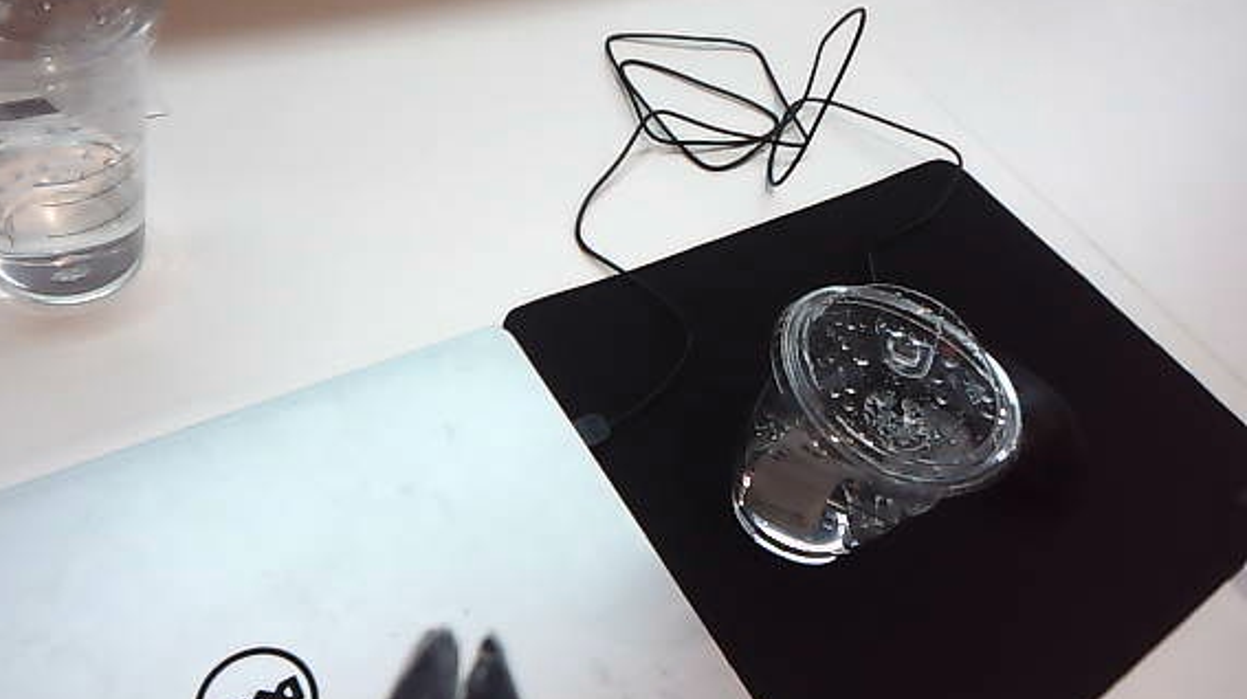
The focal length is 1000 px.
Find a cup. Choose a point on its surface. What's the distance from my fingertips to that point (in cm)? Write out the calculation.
Where the fingertips would meet: pixel (464, 673), depth ≈ 9.5 cm
Cup: pixel (872, 425), depth ≈ 37.0 cm
Forward = object depth − fingertip depth = 37.0 − 9.5 = 27.5 cm
Right of the fingertips ≈ 12.4 cm
Down from the fingertips ≈ 1.9 cm
Straight-line distance = √(forward² + right² + down²) = √(27.5² + 12.4² + 1.9²) = 30.2 cm
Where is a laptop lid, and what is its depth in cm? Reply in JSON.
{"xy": [124, 581], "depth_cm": 35.8}
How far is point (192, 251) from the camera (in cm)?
48.6
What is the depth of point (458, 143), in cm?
58.1
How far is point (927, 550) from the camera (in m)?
0.461
